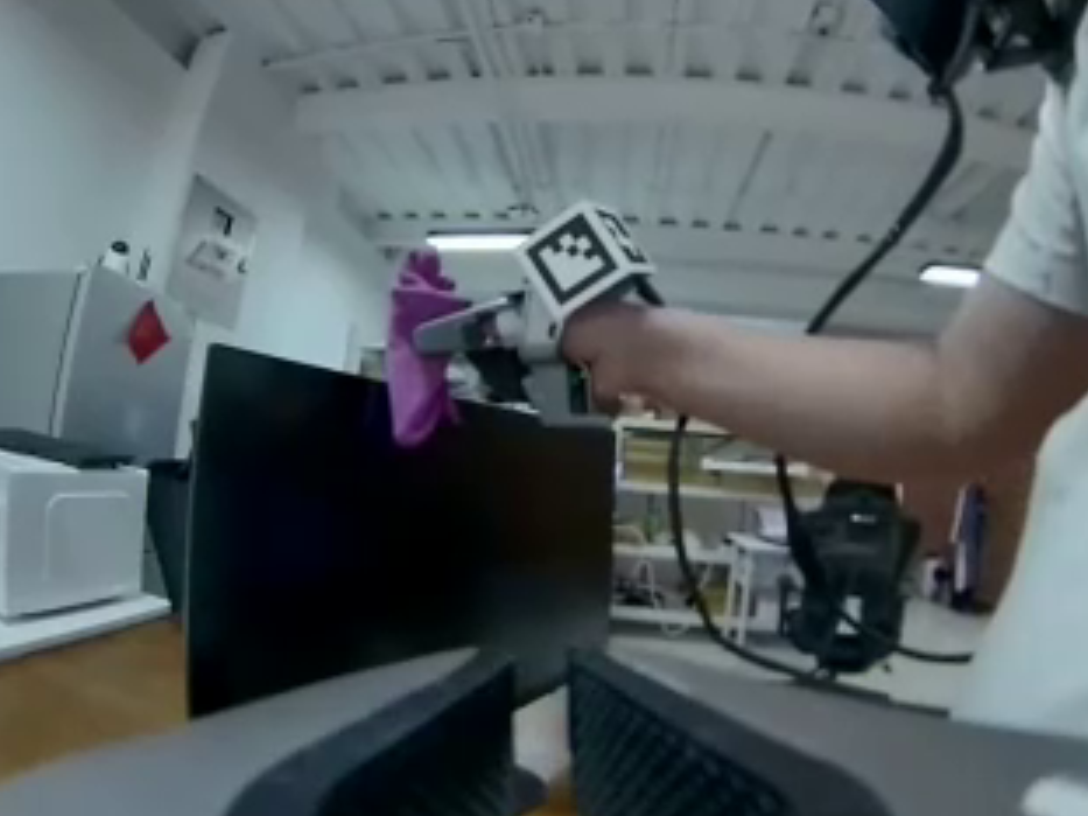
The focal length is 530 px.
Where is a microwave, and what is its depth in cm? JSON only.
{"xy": [22, 534], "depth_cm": 62.4}
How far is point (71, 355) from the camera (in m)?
1.125
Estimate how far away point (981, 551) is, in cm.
322.1
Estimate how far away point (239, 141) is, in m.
2.051
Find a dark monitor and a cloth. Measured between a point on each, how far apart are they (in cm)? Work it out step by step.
Dark monitor: pixel (341, 551), depth ≈ 38.2 cm
Cloth: pixel (428, 295), depth ≈ 43.5 cm
Gap in the image plane ≈ 21.0 cm
Depth gap = 43.5 - 38.2 = 5.3 cm
Total distance = sqrt(gap in the image plane^2 + depth gap^2) = sqrt(21.0^2 + 5.3^2) = 21.7 cm
